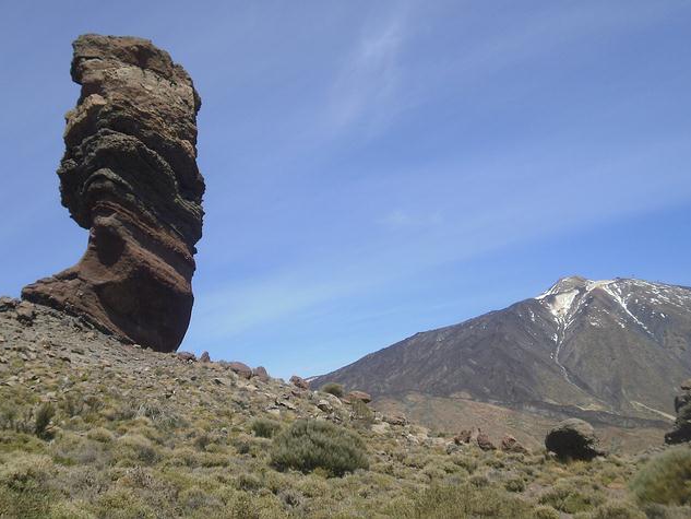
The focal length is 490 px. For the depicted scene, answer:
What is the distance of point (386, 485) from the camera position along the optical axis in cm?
1199

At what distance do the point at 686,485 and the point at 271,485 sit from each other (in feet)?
28.4

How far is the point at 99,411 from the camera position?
14108 millimetres

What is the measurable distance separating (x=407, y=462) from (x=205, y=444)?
21.2ft

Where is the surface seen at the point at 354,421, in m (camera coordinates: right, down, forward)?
(0.39, 6.93, 21.14)

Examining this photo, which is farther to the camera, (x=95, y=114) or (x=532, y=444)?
(x=532, y=444)

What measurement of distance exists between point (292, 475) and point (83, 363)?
33.3 feet

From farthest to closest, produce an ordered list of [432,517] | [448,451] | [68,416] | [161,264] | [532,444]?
[532,444]
[161,264]
[448,451]
[68,416]
[432,517]

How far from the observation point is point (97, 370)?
57.4 ft

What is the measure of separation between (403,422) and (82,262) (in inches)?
642

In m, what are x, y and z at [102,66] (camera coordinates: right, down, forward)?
(-12.44, -9.89, 25.75)

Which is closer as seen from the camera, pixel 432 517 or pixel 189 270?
pixel 432 517

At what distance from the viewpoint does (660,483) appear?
34.2 ft

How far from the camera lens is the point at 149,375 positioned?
1907 cm

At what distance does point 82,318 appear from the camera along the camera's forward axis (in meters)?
20.9

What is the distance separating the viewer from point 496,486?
13.2m

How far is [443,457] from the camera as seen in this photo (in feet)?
56.0

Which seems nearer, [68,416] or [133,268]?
[68,416]

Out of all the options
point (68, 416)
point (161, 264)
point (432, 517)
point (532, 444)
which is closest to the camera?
point (432, 517)

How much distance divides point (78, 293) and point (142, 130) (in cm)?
851

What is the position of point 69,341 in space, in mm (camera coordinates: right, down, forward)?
(-10417, 3099, 19040)

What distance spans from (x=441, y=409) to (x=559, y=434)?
110 feet

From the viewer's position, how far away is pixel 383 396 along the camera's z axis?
214ft
